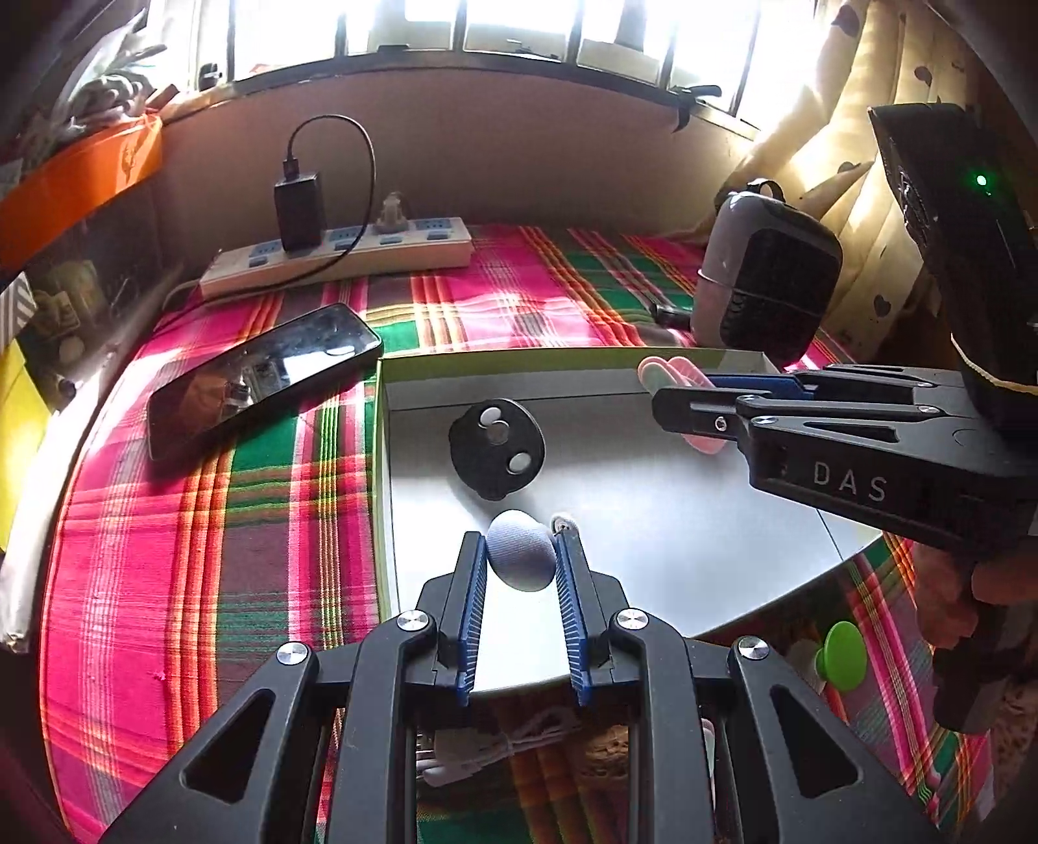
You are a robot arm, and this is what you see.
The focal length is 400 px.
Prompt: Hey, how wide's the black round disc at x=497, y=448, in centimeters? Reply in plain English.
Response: A gripper closing on the black round disc at x=497, y=448 needs an opening of about 4.2 centimeters.

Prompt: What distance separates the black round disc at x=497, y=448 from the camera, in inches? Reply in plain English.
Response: The camera sees the black round disc at x=497, y=448 at a depth of 6.8 inches.

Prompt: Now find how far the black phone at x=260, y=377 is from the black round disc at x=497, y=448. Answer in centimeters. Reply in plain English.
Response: A string stretched from the black round disc at x=497, y=448 to the black phone at x=260, y=377 would measure 14.9 centimeters.

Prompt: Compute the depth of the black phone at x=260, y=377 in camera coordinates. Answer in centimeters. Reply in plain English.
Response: Looking through the camera, the black phone at x=260, y=377 is about 19.7 centimeters away.

